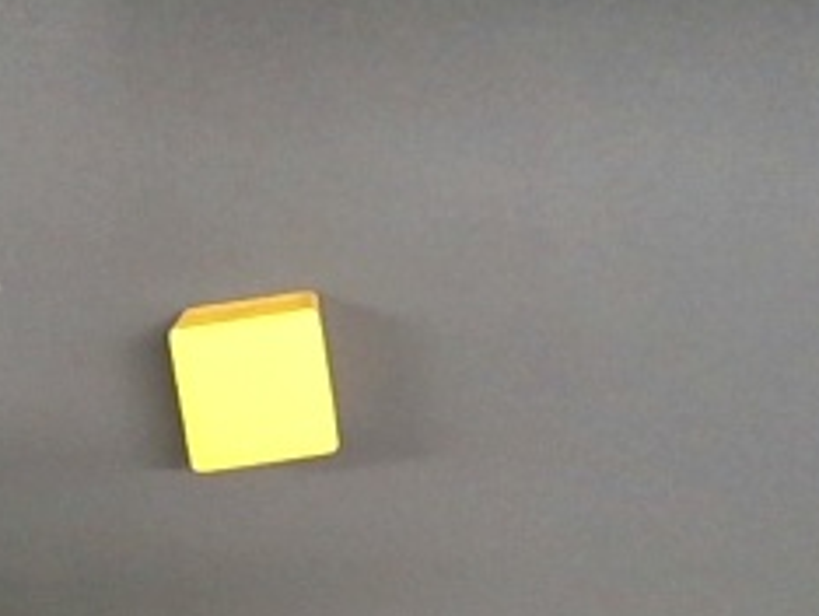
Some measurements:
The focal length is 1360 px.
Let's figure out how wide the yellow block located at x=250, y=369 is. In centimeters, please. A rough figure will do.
approximately 5 cm

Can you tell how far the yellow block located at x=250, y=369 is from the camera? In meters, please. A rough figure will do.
approximately 0.45 m

